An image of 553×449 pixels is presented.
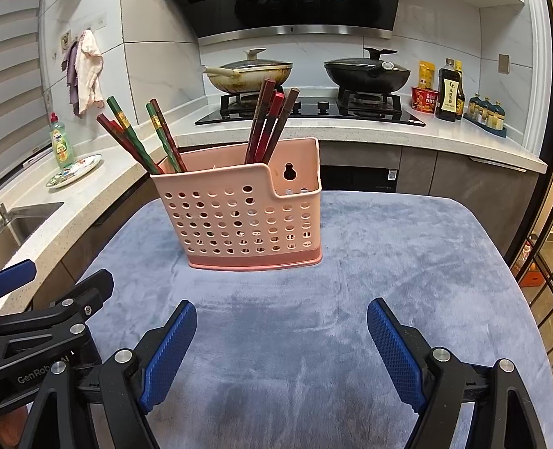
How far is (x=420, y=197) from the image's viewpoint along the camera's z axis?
1.408 feet

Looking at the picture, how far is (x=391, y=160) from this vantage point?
2.202 feet

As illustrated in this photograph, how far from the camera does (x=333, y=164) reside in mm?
712

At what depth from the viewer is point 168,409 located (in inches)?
6.95

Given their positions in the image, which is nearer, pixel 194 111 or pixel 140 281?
pixel 140 281

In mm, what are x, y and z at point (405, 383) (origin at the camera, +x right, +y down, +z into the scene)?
(46, 56, 69)

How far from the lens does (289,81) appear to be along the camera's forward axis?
1.085 meters

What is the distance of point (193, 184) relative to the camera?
0.828 feet

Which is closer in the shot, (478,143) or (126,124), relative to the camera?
(126,124)

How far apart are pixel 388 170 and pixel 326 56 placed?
0.694 m

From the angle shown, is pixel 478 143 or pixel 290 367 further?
pixel 478 143

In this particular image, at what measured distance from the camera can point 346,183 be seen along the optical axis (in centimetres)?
74.4

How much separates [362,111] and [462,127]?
415 mm

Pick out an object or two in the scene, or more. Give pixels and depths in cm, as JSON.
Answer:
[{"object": "pink perforated holder", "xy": [246, 216], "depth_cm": 27.5}, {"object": "grey-blue cloth", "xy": [301, 331], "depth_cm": 24.3}]

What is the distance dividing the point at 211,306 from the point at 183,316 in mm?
189

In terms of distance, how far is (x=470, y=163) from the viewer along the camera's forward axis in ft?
2.005

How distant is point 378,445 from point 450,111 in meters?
1.089

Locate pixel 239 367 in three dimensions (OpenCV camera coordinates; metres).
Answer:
(-0.036, 0.136, 0.214)
